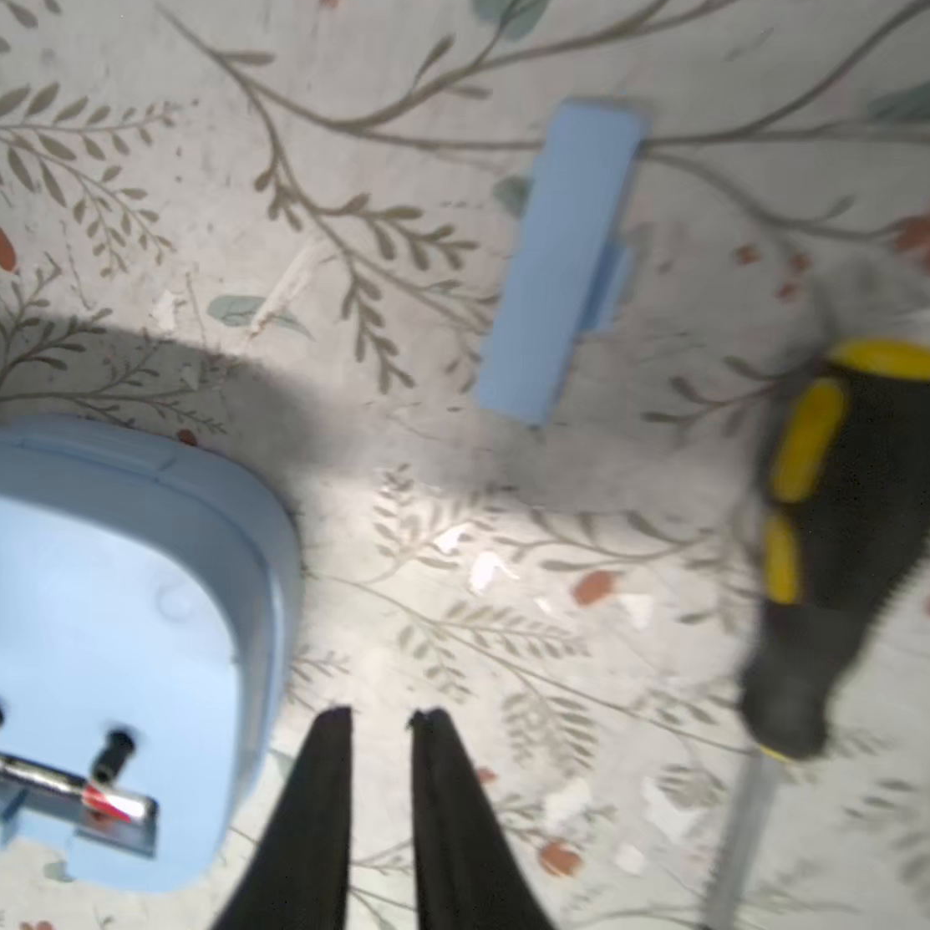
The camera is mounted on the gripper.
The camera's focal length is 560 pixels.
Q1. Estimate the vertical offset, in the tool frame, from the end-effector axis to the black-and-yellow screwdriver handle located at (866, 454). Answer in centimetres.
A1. You'd move 3.8 cm up.

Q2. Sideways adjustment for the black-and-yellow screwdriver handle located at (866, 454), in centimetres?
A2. Something like 8.3 cm to the right.

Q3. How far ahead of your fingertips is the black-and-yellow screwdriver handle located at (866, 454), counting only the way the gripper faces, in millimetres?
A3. Around 24 mm forward.

